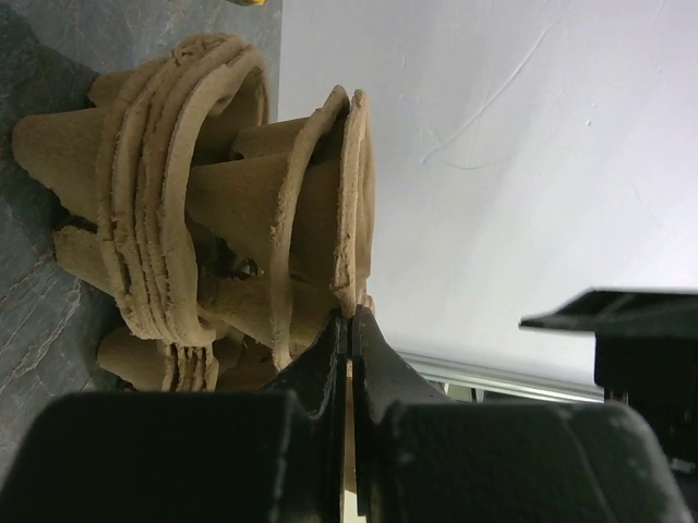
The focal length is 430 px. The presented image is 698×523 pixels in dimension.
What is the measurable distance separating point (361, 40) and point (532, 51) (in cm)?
19.1

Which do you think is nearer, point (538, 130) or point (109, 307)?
point (109, 307)

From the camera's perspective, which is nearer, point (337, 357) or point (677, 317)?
point (337, 357)

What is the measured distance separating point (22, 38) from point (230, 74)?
6.3 cm

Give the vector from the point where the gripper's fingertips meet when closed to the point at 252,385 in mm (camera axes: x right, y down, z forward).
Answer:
(-49, 42, 61)

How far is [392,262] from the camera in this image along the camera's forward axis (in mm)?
678

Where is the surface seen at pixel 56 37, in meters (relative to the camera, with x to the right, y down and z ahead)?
(-0.100, -0.075, 0.141)

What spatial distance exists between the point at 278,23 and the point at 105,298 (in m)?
0.334

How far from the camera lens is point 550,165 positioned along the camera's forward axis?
0.549 meters

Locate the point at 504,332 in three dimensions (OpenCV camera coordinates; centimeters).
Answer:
(26.3, 12.3, 75.2)

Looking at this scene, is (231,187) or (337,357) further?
(231,187)

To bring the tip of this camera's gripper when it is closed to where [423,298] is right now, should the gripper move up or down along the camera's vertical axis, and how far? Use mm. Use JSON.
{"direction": "down", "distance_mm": 40}

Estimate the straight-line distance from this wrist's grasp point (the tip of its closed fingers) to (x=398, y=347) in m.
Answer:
0.679

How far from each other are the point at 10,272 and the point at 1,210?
0.021 metres

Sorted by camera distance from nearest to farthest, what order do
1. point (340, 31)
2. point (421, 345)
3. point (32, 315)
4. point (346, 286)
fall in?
point (346, 286)
point (32, 315)
point (340, 31)
point (421, 345)

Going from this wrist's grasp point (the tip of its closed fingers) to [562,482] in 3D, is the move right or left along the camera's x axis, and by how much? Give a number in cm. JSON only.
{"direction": "right", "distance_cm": 1.6}

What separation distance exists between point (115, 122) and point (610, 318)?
0.233 m

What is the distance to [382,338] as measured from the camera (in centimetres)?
11.1

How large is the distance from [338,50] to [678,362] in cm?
44.2

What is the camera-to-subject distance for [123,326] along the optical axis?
0.723 feet

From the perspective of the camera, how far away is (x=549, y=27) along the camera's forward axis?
0.453 m

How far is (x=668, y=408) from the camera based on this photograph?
0.239 metres

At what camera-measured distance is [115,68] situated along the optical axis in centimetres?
17.5

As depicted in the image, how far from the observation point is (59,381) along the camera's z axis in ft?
0.578

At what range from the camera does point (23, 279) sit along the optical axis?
0.146 metres

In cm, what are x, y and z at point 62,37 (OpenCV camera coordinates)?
(-9.9, -7.7, 14.4)

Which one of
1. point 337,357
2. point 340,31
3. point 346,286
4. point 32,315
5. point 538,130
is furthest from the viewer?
point 538,130
